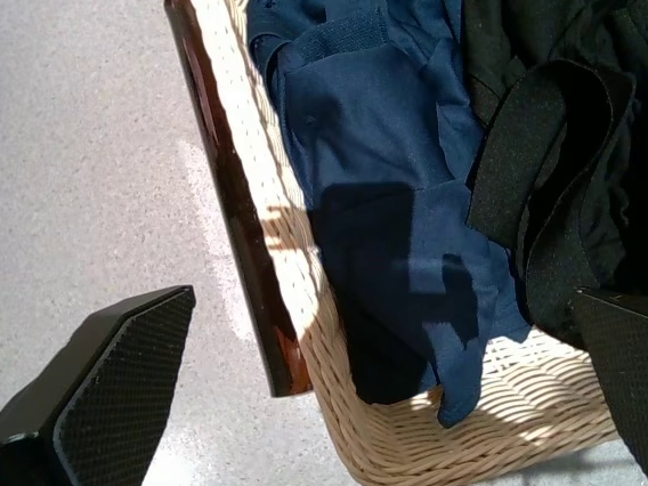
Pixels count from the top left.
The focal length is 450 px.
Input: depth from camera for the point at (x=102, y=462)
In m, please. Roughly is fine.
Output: 0.07m
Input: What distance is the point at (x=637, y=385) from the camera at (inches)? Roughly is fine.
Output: 3in
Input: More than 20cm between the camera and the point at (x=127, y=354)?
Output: No
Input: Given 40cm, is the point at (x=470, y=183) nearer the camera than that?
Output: Yes
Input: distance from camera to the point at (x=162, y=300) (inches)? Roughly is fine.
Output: 4in
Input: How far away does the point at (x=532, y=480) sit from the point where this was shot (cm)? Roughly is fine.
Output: 55cm
